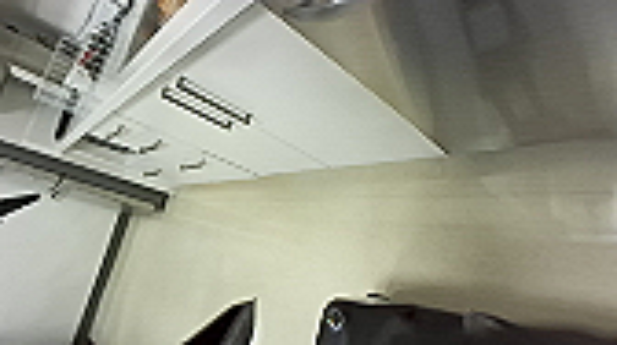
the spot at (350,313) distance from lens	0.84 meters
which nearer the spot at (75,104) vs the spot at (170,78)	the spot at (170,78)
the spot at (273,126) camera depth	1.06 meters
